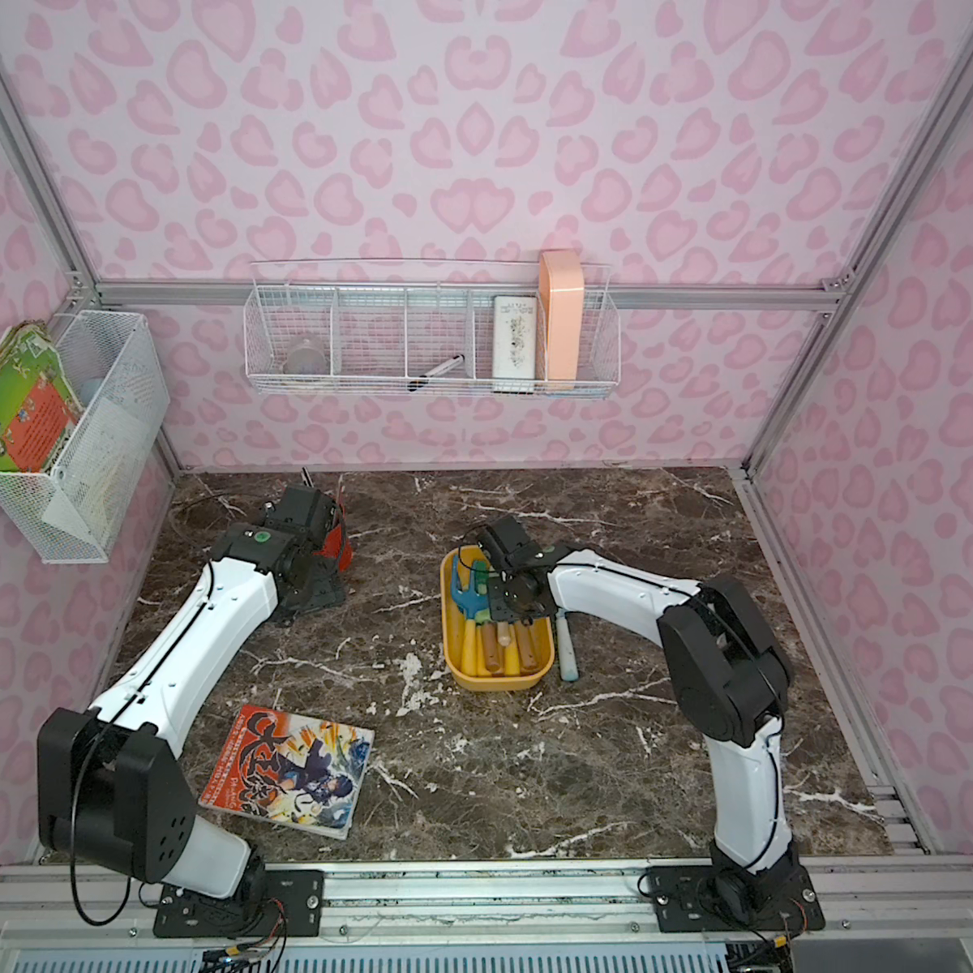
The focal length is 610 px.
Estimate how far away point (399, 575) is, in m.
1.08
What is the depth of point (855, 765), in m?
0.86
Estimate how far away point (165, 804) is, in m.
0.44
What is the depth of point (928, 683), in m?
0.86
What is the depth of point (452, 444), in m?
1.24
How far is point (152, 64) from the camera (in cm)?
75.8
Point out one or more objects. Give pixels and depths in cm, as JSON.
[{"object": "grey round object", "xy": [306, 360], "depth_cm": 99.0}, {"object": "manga comic book", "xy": [289, 769], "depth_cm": 84.7}, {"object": "pink box", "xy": [561, 276], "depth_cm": 83.1}, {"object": "green red book", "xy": [19, 412], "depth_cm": 73.5}, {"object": "white card box", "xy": [515, 316], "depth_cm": 93.5}, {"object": "white papers in basket", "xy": [105, 453], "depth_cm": 87.6}]
